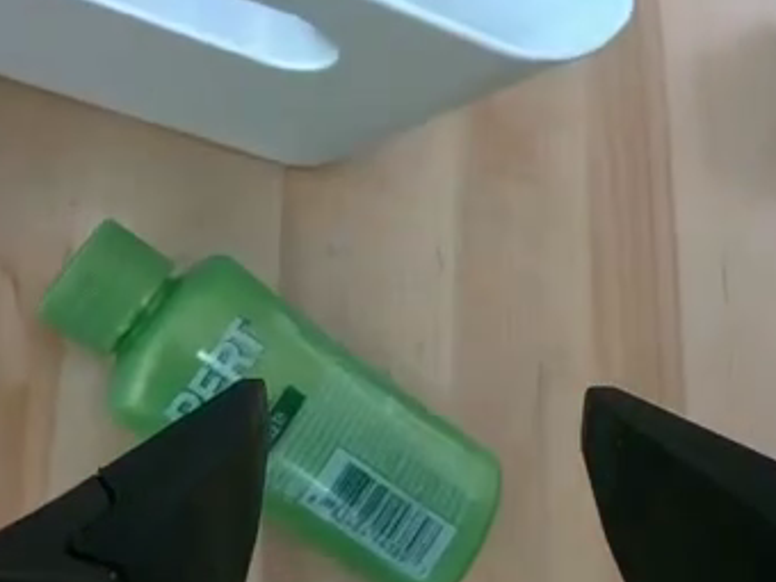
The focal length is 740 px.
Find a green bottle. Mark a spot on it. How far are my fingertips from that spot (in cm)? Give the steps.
Where the fingertips would meet: pixel (428, 414), depth ~ 11.0 cm
Green bottle: pixel (382, 482), depth ~ 13.8 cm
Forward = object depth - fingertip depth = 13.8 - 11.0 = 2.8 cm
Right of the fingertips ~ -0.6 cm
Down from the fingertips ~ 1.8 cm
Straight-line distance = sqrt(forward**2 + right**2 + down**2) = sqrt(2.8**2 + (-0.6)**2 + 1.8**2) = 3.4 cm
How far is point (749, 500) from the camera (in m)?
0.069
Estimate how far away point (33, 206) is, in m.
0.148
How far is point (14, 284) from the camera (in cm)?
14.4
